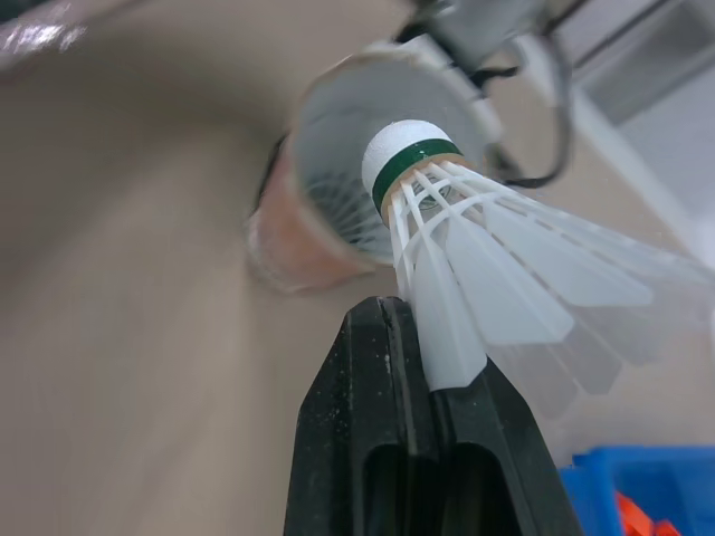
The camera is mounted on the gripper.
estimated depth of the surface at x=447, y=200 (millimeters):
93
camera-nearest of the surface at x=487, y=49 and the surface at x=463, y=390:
surface at x=463, y=390
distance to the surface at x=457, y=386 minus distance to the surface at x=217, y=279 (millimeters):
-172
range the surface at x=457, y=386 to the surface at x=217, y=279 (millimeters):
194
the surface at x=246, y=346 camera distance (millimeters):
230
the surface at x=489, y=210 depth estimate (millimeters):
86
